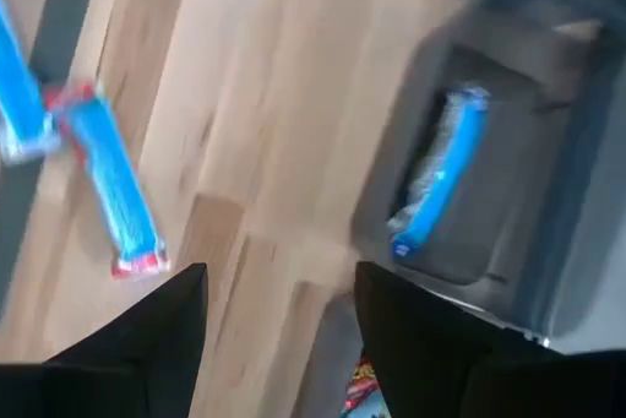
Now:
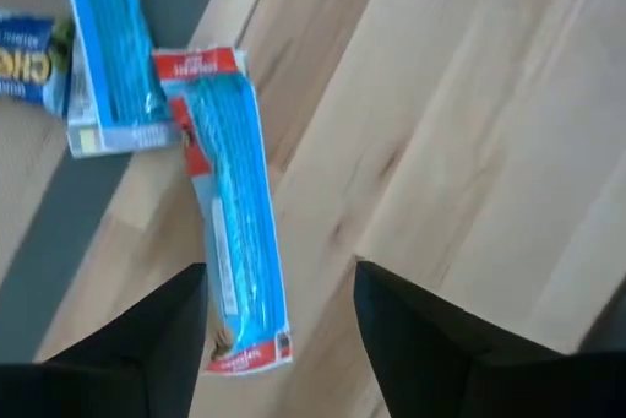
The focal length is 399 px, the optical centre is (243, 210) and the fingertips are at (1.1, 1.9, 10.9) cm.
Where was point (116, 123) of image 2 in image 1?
[27, 138]
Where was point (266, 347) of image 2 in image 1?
[149, 257]
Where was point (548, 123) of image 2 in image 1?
[298, 88]
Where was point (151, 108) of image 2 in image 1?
[47, 127]
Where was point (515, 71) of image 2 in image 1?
[270, 61]
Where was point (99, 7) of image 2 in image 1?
[3, 73]
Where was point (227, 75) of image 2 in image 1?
[90, 100]
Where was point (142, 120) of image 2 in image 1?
[43, 136]
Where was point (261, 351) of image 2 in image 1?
[146, 259]
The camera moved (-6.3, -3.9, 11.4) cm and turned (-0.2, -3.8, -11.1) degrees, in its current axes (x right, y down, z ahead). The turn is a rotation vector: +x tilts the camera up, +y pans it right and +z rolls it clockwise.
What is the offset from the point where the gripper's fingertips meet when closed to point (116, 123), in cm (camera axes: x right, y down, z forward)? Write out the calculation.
In image 1: (27, 138)
Lens distortion: small, but the shift is too small to rely on once the turn is undone
Depth ≈ 15.2 cm
Right of the camera = (x - centre x) · depth / focal length = (116 - 243) · 15.2 / 399 = -4.8 cm
Down from the camera = (y - centre y) · depth / focal length = (123 - 210) · 15.2 / 399 = -3.3 cm
Offset = (right, down, depth) - fingertips = (-4.8, -3.3, 15.2) - (1.1, 1.9, 10.9) = (-5.9, -5.2, 4.3) cm
Would the fingertips close on that exact spot? no
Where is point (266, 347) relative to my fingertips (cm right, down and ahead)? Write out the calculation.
In image 1: (149, 257)
Lens distortion: small
Without the rotation = (149, 257) rotated by (0.2, 3.8, 11.1) degrees = (169, 239)
Disparity in y = 239 - 347 = -108 px
Pixels from centre = 239 - 210 = 29 px
Depth = (focal length · move down - pixels from centre · move ahead) / disparity = (399 · (-3.9) - 29 · 11.4) / (-108) = (-1556.1 - 330.6) / (-108) = -1886.7 / (-108) = 17.5 cm
Right of the camera = (x - centre x) · depth / focal length = (266 - 243) · 17.5 / 399 = 1.0 cm
Down from the camera = (y - centre y) · depth / focal length = (347 - 210) · 17.5 / 399 = 6.0 cm
Offset = (right, down, depth) - fingertips = (1.0, 6.0, 17.5) - (1.1, 1.9, 10.9) = (-0.1, 4.1, 6.6) cm
Would the fingertips close on that exact spot? no
